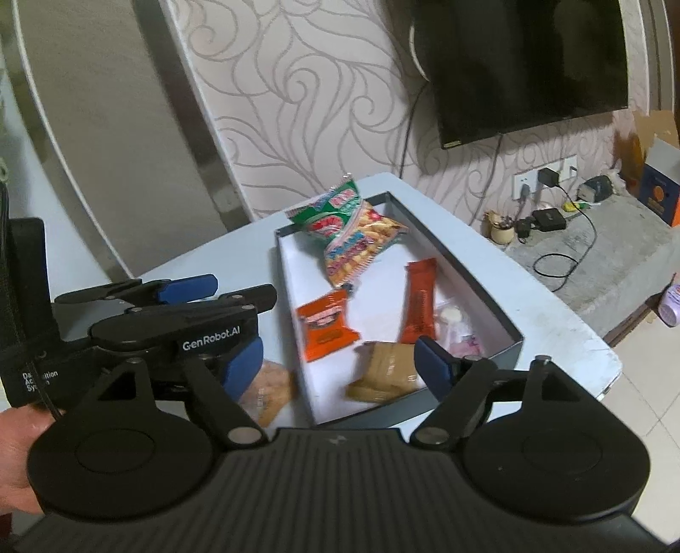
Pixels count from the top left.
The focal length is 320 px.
depth from camera for the dark tray seen at (x=480, y=294)
Tell me briefly.

About 261 millimeters from the camera.

Work out how far the spot at pixel (x=270, y=120) is from the spot at pixel (x=591, y=276). Tell me briefly.

Around 901 millimeters.

For this photo, is the spot at pixel (x=453, y=416) or the spot at pixel (x=470, y=316) closer to the camera? Tell me briefly.

The spot at pixel (x=453, y=416).

Measure the dark tray seen at (x=480, y=294) to the spot at pixel (x=347, y=366), straight line. Tell me briefly.

Around 136 millimeters, point to point.

Can you measure the spot at pixel (x=470, y=316) to the spot at pixel (x=607, y=260)? Tell me briefly.

I get 785 millimeters.

Tell me how far into the scene the spot at pixel (x=419, y=405) sits, measured from the camera. Tell me briefly.

217 millimeters or so.

Judging by depth only, is the spot at pixel (x=270, y=120) nearer to the viewer than the spot at pixel (x=347, y=366)?

No

